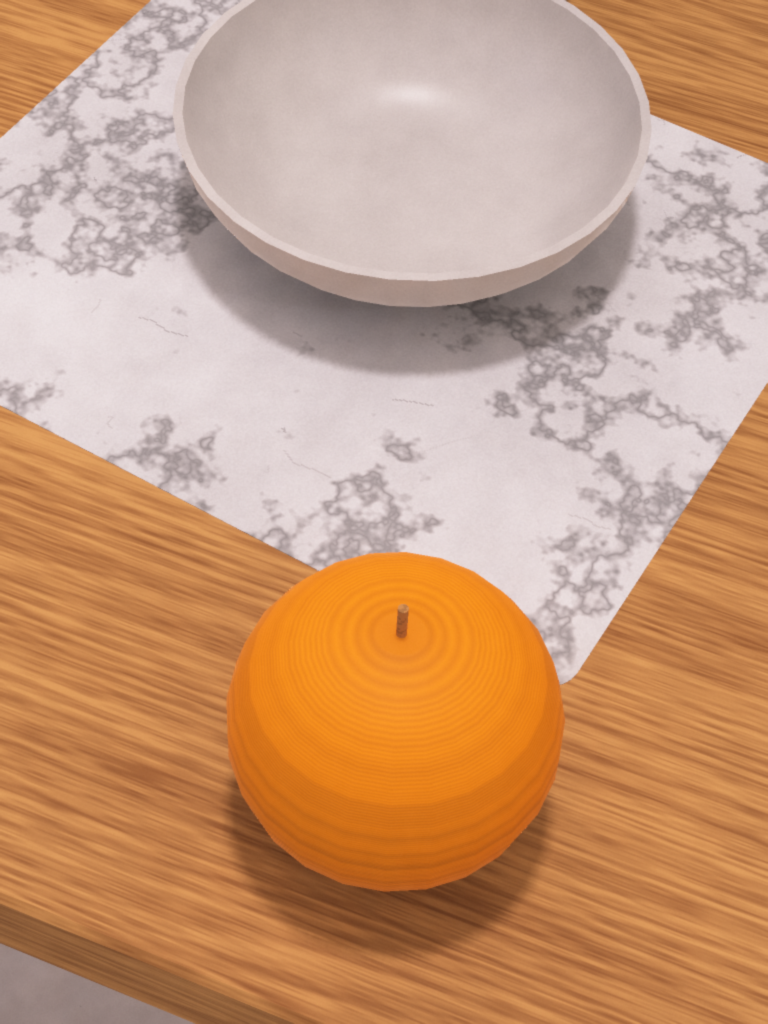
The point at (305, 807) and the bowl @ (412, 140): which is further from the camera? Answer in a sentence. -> The bowl @ (412, 140) sits farther back.
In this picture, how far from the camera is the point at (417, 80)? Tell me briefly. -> 67.3 cm.
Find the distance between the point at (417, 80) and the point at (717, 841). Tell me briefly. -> Estimated: 29.0 cm.
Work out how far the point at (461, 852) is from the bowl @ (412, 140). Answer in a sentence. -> They're about 28.6 cm apart.
